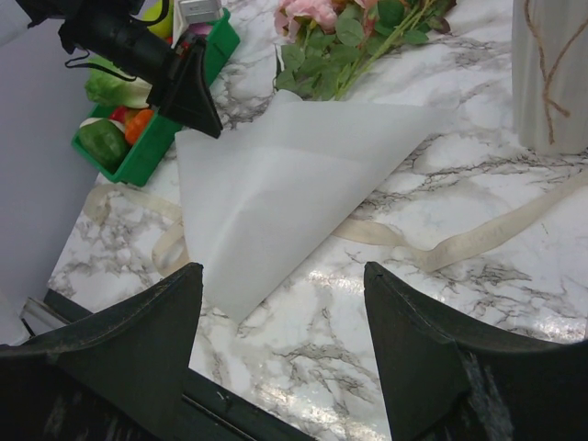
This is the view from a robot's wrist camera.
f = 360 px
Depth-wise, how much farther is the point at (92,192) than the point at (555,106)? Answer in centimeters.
approximately 49.2 centimetres
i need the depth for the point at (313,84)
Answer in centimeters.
approximately 51.1 centimetres
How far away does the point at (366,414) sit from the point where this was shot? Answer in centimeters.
approximately 34.8 centimetres
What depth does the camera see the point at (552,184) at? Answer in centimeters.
approximately 33.9 centimetres
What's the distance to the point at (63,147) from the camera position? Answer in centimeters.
approximately 74.9 centimetres
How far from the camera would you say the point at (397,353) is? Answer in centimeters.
approximately 9.9 centimetres
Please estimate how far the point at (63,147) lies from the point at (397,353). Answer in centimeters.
approximately 85.3 centimetres
